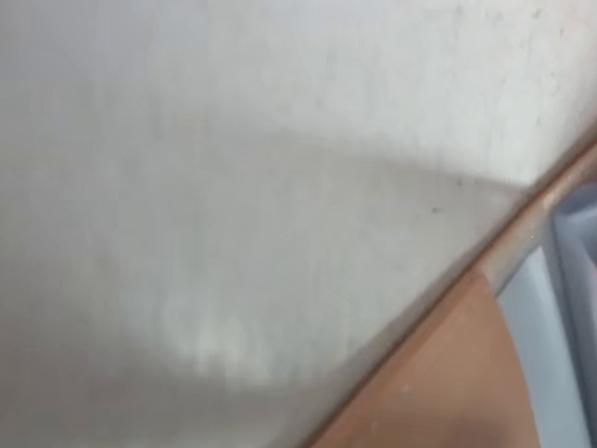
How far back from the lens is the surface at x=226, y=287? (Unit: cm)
~6.8 cm
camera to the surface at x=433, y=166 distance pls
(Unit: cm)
~7.9 cm
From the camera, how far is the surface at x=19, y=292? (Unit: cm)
~5.8 cm
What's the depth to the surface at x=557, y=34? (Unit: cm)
~8.6 cm
